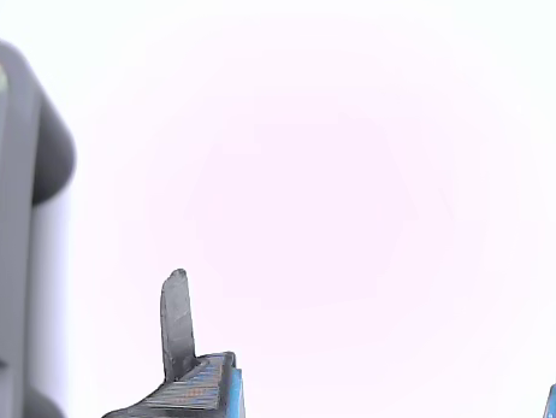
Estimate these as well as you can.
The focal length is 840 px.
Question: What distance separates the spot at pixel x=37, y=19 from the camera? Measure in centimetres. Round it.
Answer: 36 centimetres

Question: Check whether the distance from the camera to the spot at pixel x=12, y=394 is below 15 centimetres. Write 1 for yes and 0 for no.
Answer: 0

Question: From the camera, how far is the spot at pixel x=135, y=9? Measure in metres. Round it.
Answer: 0.36 metres

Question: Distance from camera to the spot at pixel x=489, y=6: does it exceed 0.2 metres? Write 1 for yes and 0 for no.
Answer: 1

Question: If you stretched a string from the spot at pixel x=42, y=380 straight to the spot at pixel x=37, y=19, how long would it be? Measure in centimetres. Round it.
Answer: 17 centimetres

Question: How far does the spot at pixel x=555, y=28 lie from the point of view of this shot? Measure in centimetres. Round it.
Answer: 33 centimetres

